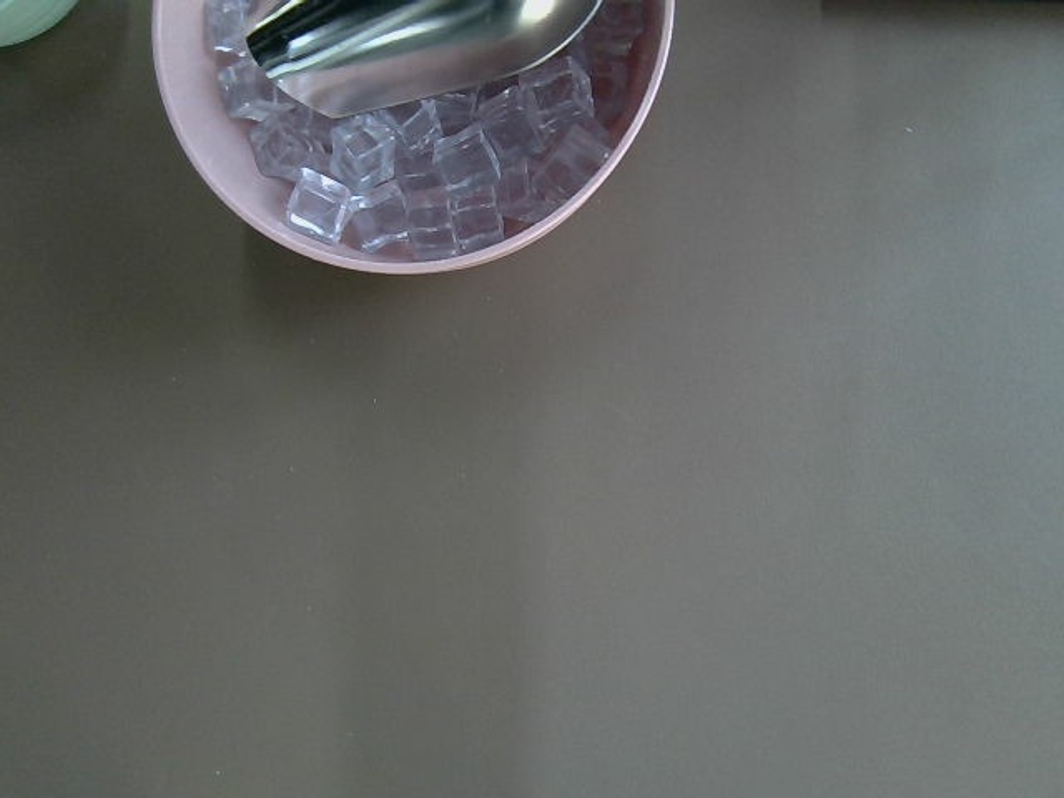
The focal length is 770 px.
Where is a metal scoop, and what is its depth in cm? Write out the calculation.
Location: (344, 57)
Edges: (255, 59), (546, 59)
Apparent size = 546 - 255 = 291 px
Actual size ≈ 12.6 cm
Depth = focal length * actual size / apparent size = 770 * 12.6 / 291 = 33.3 cm
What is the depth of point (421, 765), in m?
0.382
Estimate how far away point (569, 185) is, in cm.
32.1
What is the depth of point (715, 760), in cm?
37.2
